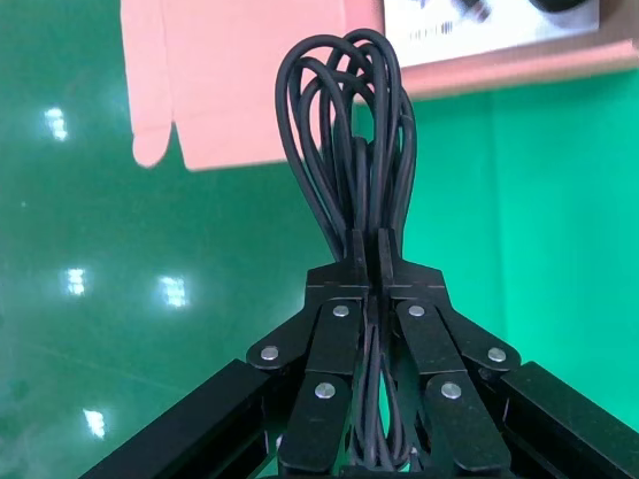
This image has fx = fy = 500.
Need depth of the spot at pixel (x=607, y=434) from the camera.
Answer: I'd estimate 0.082 meters.
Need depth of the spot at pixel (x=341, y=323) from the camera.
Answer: I'd estimate 0.118 meters.
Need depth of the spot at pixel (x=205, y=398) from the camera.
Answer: I'd estimate 0.094 meters.
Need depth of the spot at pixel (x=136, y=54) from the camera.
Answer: I'd estimate 0.443 meters.
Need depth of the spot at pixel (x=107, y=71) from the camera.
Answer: I'd estimate 0.486 meters.
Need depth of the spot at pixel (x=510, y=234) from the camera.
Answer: I'd estimate 0.345 meters.
